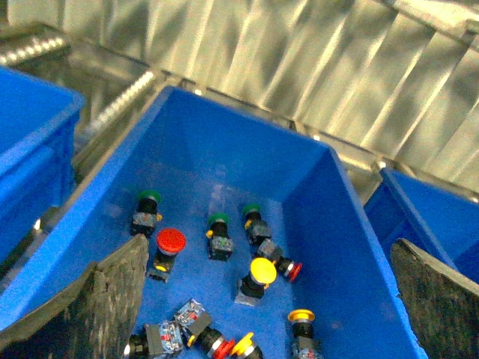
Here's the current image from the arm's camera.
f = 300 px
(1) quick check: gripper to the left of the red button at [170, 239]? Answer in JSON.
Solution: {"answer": false}
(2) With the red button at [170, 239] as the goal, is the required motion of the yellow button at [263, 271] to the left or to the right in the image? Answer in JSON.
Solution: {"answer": "left"}
